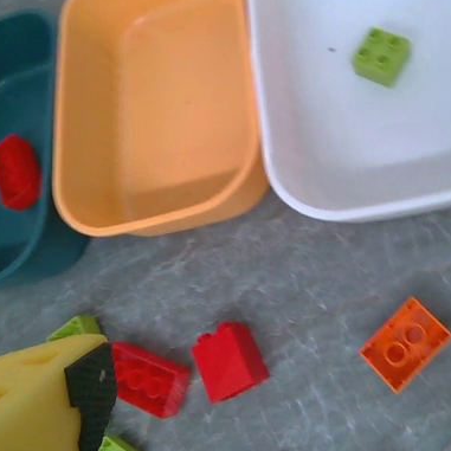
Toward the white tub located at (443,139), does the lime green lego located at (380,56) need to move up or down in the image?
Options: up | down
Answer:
down
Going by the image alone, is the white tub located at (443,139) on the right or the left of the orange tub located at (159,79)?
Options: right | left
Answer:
right
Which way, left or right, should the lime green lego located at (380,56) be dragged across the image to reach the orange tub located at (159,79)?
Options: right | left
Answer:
left
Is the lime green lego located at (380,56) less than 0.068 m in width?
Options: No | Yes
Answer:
Yes
